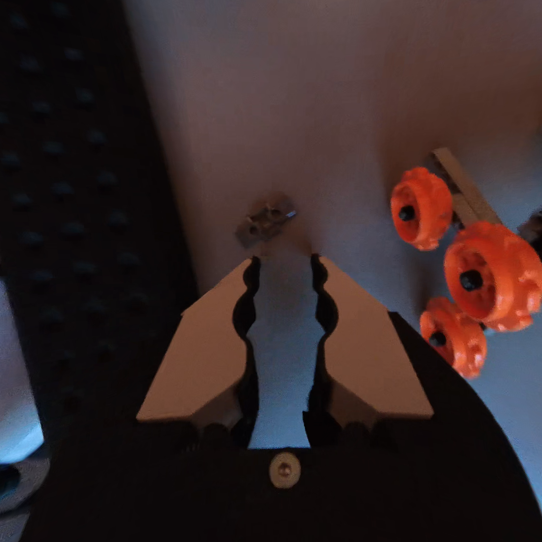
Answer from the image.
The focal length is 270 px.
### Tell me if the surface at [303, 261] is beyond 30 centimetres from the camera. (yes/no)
No.

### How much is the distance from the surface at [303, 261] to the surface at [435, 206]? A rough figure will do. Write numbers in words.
Seven centimetres.

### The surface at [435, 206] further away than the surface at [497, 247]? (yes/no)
Yes.

